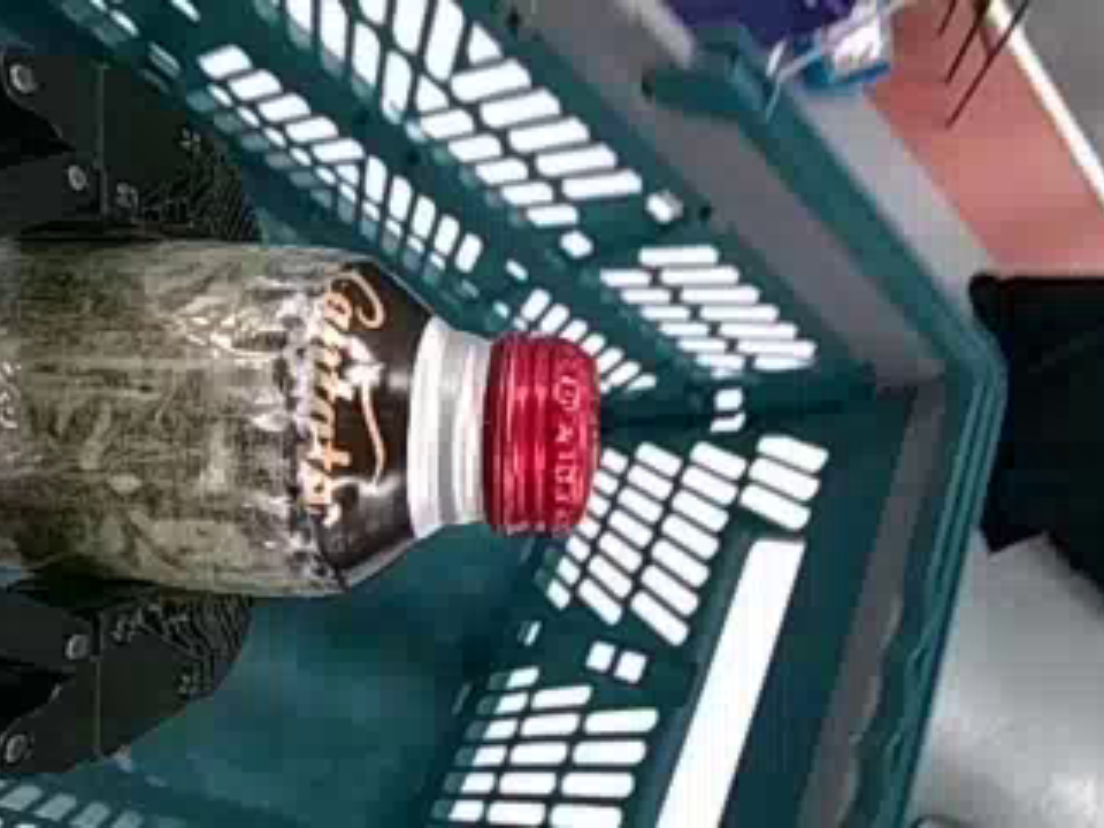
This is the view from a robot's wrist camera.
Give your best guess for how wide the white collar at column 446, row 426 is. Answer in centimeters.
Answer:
About 1.4 centimeters across.
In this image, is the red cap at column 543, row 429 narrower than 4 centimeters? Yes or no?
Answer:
Yes
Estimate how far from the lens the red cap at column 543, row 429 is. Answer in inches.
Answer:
Estimated at 5.8 inches.
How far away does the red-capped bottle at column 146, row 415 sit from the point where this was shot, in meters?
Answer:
Its depth is about 0.140 meters.
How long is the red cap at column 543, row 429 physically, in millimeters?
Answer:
Around 40 millimeters long.
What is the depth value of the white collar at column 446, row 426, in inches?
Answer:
Roughly 5.8 inches from the viewpoint.
